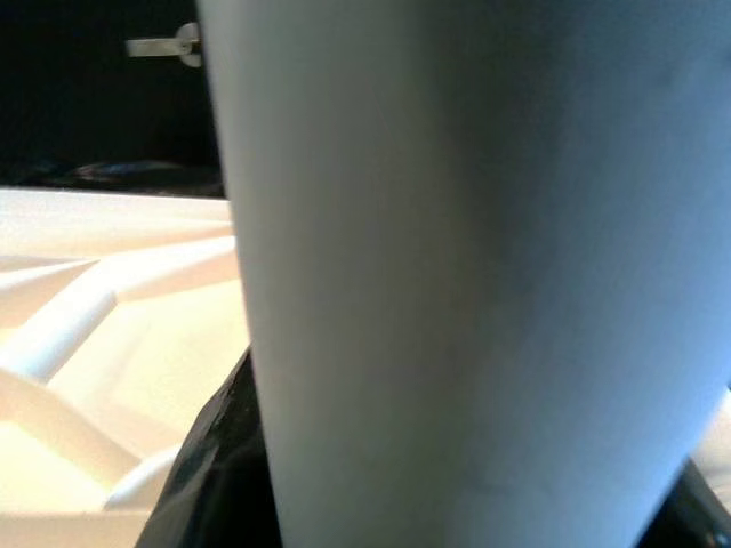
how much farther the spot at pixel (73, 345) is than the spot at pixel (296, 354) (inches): 7.8
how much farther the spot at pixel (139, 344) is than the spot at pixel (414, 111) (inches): 8.7
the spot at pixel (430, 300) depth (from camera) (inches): 2.0
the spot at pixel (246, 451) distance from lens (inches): 2.5
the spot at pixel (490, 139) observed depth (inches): 1.8
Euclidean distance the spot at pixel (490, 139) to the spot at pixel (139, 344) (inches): 10.7
